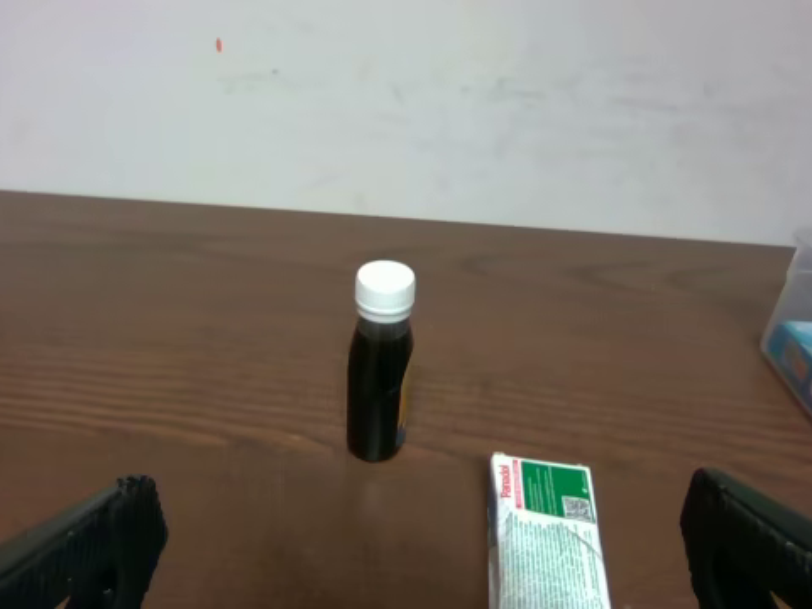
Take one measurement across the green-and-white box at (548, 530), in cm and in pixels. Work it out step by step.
Actual span ≈ 5.1 cm
Opposite edges: (489, 530), (599, 530)
Apparent span = 599 − 489 = 110 px
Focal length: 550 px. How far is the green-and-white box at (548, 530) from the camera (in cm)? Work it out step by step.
Depth = focal length × actual span / apparent span = 550 × 5.1 / 110 = 25.5 cm
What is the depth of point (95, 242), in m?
0.535
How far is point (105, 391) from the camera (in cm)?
35.5
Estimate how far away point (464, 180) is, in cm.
59.8
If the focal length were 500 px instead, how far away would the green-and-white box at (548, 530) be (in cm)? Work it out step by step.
Depth = focal length × actual span / apparent span = 500 × 5.1 / 110 = 23.2 cm
